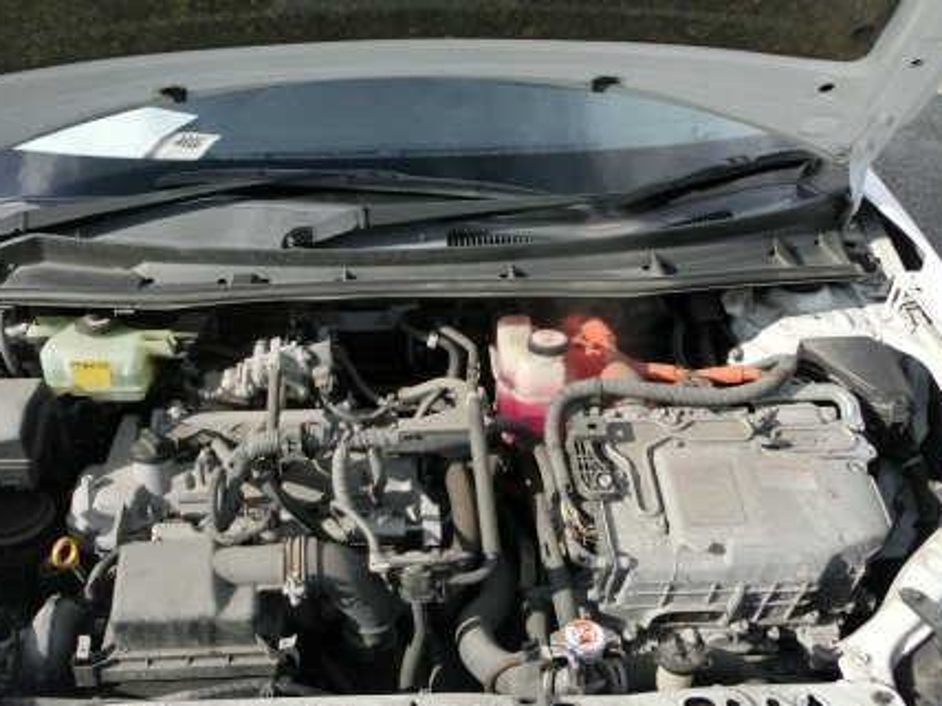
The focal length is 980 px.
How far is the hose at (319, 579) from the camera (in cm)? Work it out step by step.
Edge pixels: (215, 548), (391, 631)
Actual size ≈ 20.7 cm
Size in the image = √((391 - 215)² + (631 - 548)²) = 195 px
Depth = focal length · actual size / size in the image = 980 · 20.7 / 195 = 104.0 cm
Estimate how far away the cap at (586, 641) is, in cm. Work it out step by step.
Edge pixels: (561, 639), (611, 639)
Actual size ≈ 4.7 cm
Size in the image = 611 - 561 = 50 px
Depth = focal length · actual size / size in the image = 980 · 4.7 / 50 = 92.1 cm
